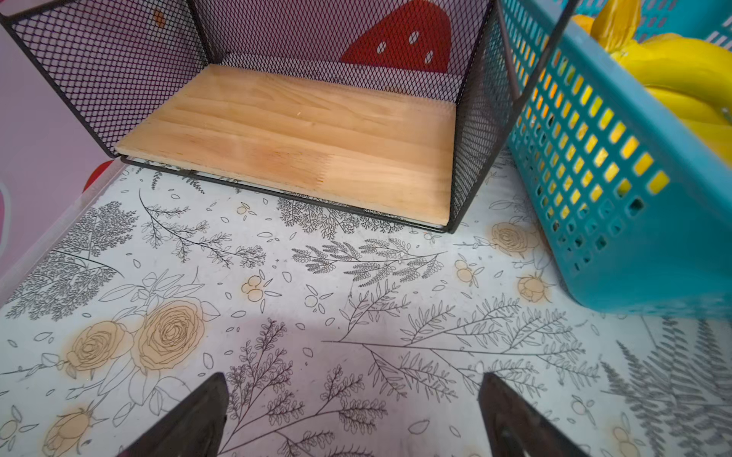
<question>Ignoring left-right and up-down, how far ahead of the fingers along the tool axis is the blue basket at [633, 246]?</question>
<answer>Estimated 42 mm.</answer>
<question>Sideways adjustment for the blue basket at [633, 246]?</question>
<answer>It's 132 mm to the right.</answer>
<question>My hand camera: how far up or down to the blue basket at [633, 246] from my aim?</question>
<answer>Go 32 mm up.</answer>
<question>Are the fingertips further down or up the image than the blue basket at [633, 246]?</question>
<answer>The fingertips are further down in the image.</answer>
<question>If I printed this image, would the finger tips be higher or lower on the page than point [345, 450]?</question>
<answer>The finger tips are higher in the image.</answer>
